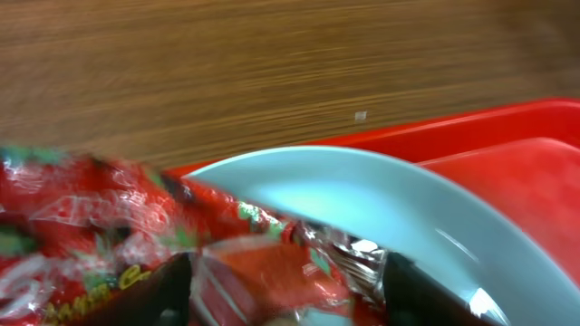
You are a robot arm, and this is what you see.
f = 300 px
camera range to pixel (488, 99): 16 centimeters
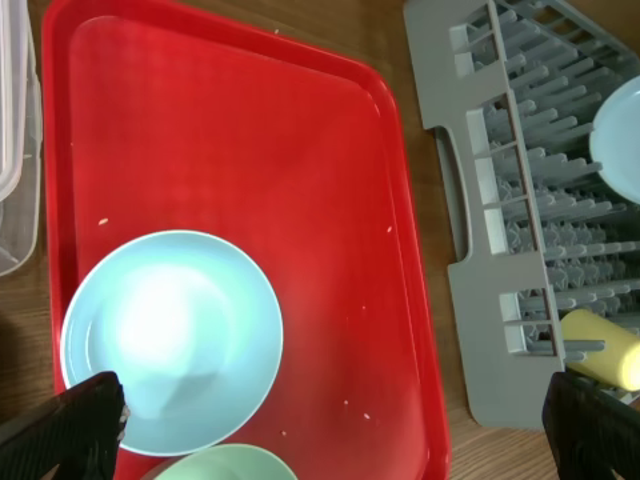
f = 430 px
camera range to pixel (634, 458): 7 centimeters
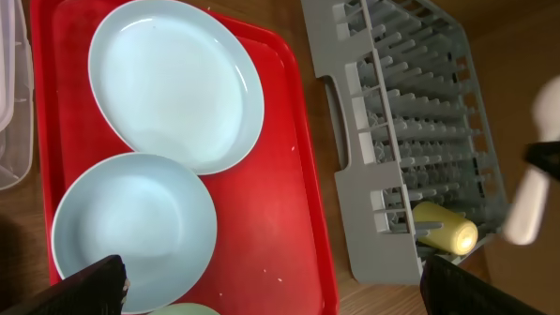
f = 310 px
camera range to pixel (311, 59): 49 centimeters
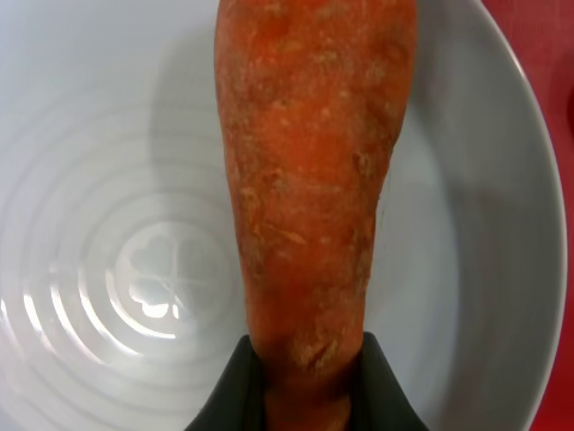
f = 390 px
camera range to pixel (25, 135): 9 centimeters
